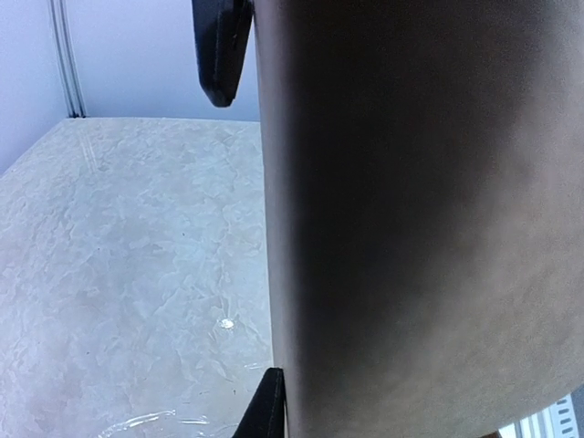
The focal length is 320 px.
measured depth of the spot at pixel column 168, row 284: 30.3 cm
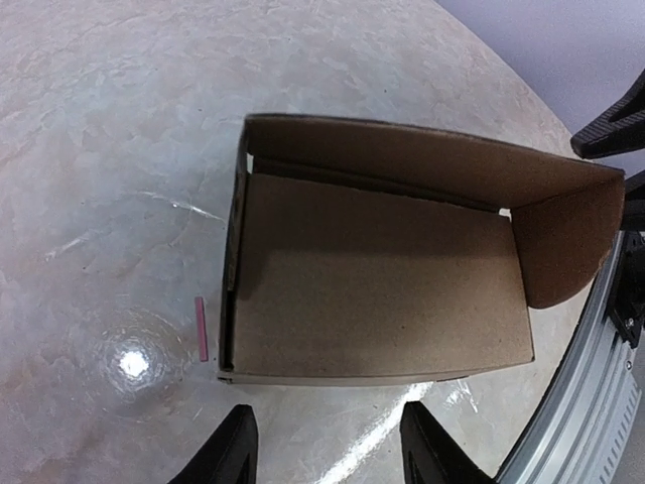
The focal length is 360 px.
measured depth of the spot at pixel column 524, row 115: 38.9 cm
